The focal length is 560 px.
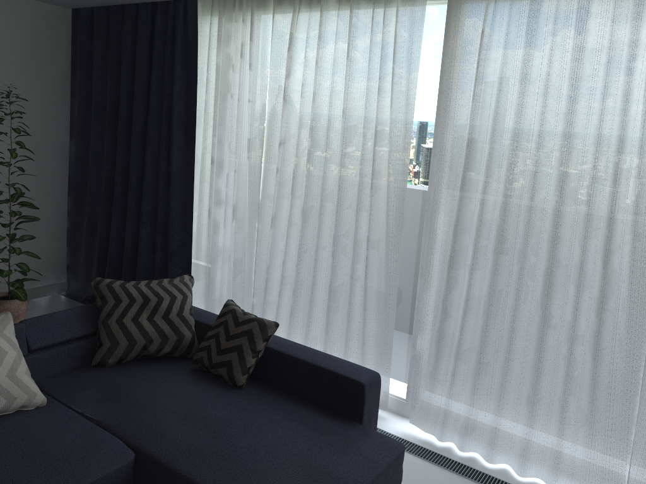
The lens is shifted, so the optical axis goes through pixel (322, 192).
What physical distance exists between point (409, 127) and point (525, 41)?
30.5 inches

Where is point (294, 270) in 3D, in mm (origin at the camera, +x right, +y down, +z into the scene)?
(-190, 528, 3781)

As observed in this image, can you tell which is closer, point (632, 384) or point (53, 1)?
point (632, 384)

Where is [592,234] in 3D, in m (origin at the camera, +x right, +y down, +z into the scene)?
(1.28, 0.20, 2.65)

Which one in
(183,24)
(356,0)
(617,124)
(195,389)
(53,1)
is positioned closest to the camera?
(617,124)

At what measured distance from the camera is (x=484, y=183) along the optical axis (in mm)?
2916

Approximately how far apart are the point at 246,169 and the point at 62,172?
2065 millimetres

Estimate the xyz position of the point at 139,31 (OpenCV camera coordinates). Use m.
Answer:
(-1.43, -1.26, 4.36)

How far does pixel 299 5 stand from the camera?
11.7ft

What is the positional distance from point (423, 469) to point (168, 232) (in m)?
2.57

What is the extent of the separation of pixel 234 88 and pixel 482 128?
6.00ft

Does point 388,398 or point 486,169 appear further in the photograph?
point 388,398

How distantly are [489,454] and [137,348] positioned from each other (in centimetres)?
198

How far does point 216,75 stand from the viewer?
13.1 feet

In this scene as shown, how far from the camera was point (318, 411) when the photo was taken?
2778mm

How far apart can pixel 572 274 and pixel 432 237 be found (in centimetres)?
73

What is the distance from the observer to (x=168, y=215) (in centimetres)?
439

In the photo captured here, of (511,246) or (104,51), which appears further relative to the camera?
(104,51)

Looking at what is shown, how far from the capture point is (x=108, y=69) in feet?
15.1

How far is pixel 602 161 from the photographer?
8.59ft

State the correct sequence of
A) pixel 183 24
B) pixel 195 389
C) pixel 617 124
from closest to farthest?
pixel 617 124 → pixel 195 389 → pixel 183 24

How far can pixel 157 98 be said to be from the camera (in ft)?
14.1

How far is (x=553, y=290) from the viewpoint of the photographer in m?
2.74
